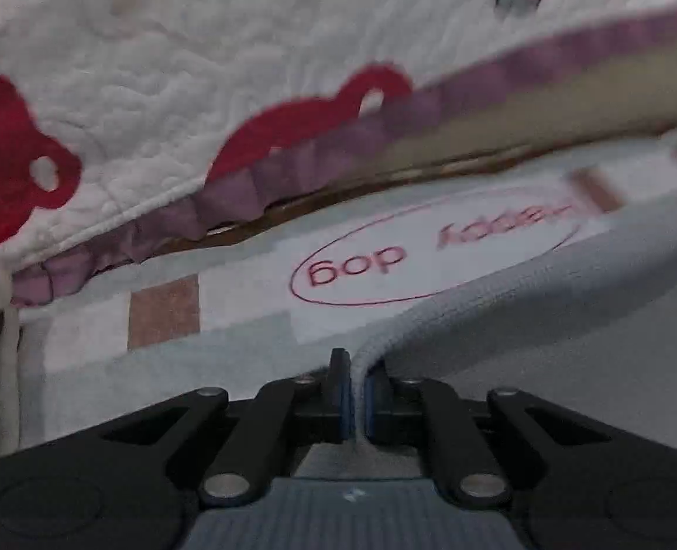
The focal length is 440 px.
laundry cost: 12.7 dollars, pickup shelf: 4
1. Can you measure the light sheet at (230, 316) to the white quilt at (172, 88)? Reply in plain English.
My estimate is 19.0 cm.
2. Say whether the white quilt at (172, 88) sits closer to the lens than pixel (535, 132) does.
yep
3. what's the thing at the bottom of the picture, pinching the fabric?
it's a black two-fingered gripper.
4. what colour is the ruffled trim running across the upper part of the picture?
the ruffled trim is a dusky purple.
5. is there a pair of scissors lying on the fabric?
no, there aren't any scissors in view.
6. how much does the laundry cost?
the laundry costs 12.7 dollars.
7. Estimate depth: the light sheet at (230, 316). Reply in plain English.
Close to 34.1 cm.
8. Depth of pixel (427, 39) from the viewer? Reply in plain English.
Close to 32.4 cm.
